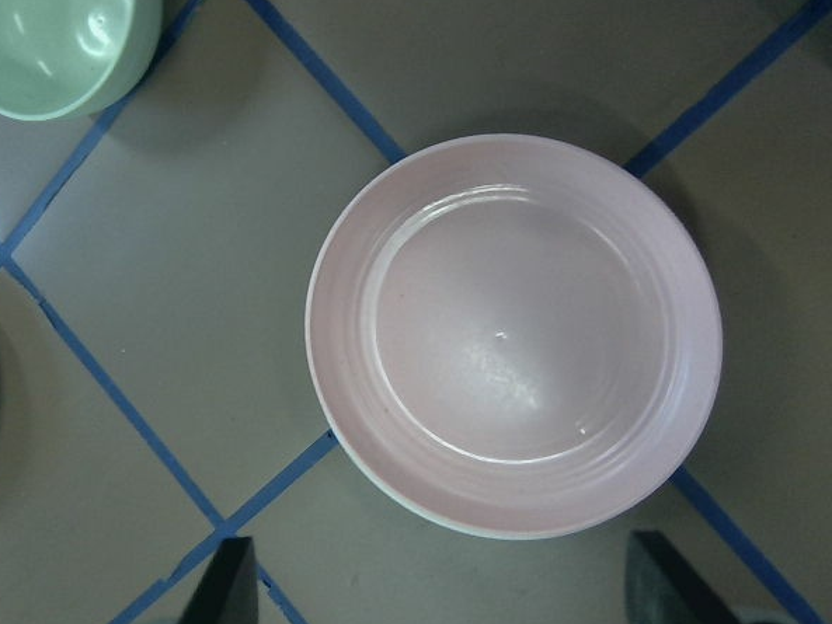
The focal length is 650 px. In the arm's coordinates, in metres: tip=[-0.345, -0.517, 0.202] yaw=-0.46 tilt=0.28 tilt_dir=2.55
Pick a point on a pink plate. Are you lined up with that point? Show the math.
Pink plate: pixel (515, 338)
Where the gripper would land: (515, 399)
Offset right in the image ≈ 0.001 m
Offset up in the image ≈ 0.033 m
Image right, in the arm's axes = (cos(yaw), sin(yaw)) = (cos(-0.46), sin(-0.46)) = (0.896, -0.444)
Image up, in the arm's axes = (-sin(yaw), cos(yaw)) = (0.444, 0.896)
Move = offset right × image right + offset up × image up = 0.001 × (0.896, -0.444) + 0.033 × (0.444, 0.896) = (0.016, 0.029) m
Goal = tip + move = (-0.345, -0.517) + (0.016, 0.029) = (-0.329, -0.488) m
Length of the move = √(0.016² + 0.029²) = 0.033 m
Lined up (within 0.02 m)? 0.033 ≥ 0.02, so no
